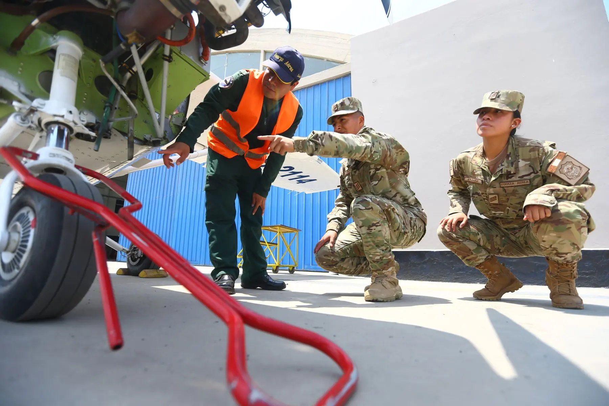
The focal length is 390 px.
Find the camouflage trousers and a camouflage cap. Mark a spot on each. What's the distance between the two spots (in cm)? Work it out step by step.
Camouflage trousers: pixel (523, 239), depth ≈ 213.1 cm
Camouflage cap: pixel (502, 100), depth ≈ 215.0 cm
Gap in the image plane ≈ 77.3 cm
Depth gap = 215.0 - 213.1 = 1.9 cm
Total distance = sqrt(gap in the image plane^2 + depth gap^2) = sqrt(77.3^2 + 1.9^2) = 77.3 cm
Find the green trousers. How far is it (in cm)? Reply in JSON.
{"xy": [225, 216], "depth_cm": 242.1}
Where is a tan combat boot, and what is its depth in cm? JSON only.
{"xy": [563, 285], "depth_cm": 193.3}
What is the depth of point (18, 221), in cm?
128.8
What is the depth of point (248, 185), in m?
2.621
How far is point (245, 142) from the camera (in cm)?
242.9
